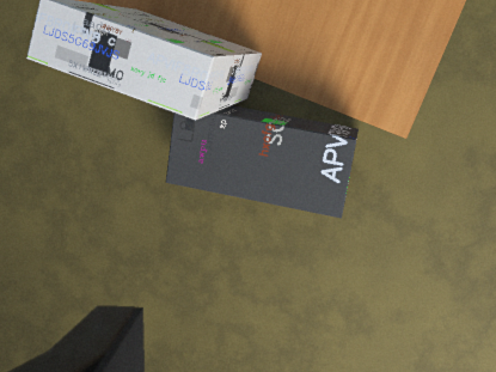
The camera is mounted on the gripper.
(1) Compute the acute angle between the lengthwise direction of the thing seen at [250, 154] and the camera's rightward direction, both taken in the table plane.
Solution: Approximately 8°.
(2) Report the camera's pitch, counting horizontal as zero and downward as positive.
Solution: Approximately 71°.
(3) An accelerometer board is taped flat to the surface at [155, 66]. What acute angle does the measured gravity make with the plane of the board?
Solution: Approximately 90°.
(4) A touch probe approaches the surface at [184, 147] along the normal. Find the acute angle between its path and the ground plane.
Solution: Approximately 90°.
